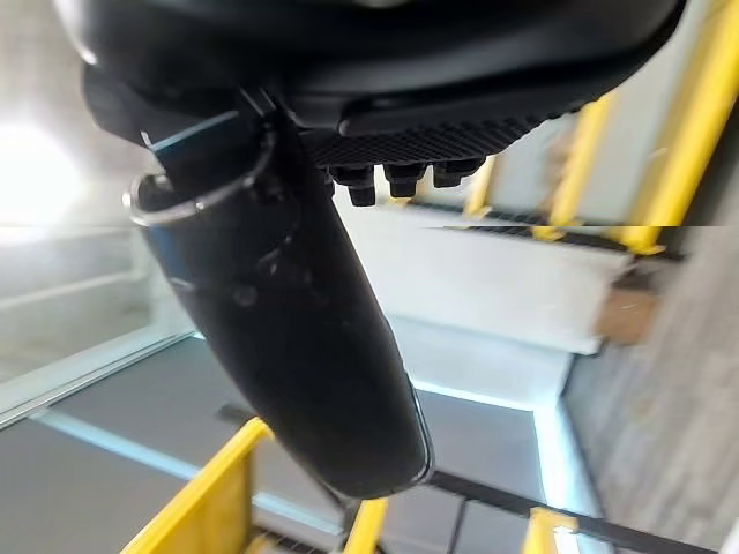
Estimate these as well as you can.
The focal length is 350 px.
<question>What's the difference between how far the surface at column 707, row 88 is and how far the surface at column 228, row 278 is from the camera?
A. 108.4 cm
B. 318.0 cm
C. 185.6 cm
D. 63.3 cm</question>
<answer>A</answer>
<question>Quick one: depth of the surface at column 732, row 257?
A. 105.8 cm
B. 208.7 cm</question>
<answer>A</answer>
<question>dist the surface at column 699, row 362 to the surface at column 186, row 222?
A. 156.6 cm
B. 237.3 cm</question>
<answer>A</answer>
<question>which of the surface at column 186, row 222 and the surface at column 699, row 362 does the camera see from farther away
A. the surface at column 699, row 362
B. the surface at column 186, row 222</question>
<answer>A</answer>
<question>Report the point-to-point distance between the surface at column 228, row 278 and the surface at column 372, row 321.
A. 1.3 cm
B. 2.8 cm
C. 6.1 cm</question>
<answer>B</answer>
